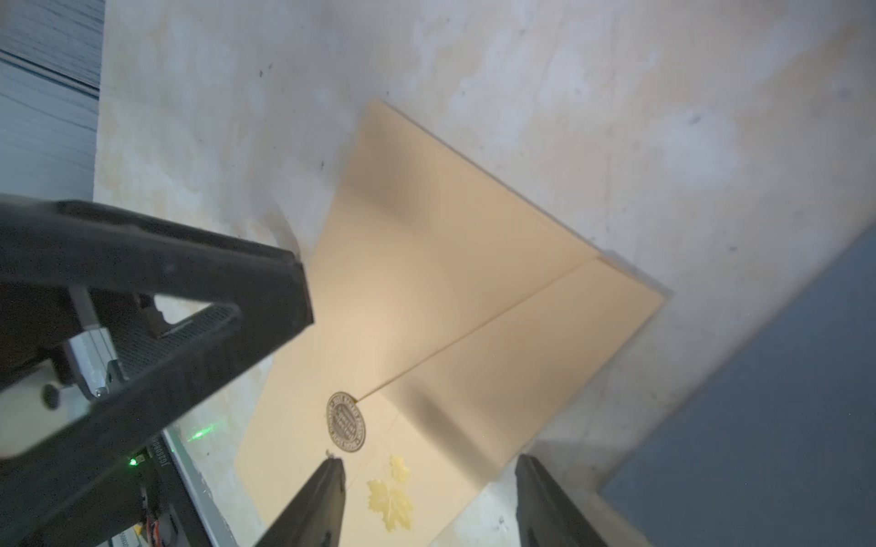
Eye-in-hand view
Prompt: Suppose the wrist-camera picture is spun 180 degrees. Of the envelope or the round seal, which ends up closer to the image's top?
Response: The round seal.

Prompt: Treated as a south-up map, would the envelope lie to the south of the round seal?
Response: Yes.

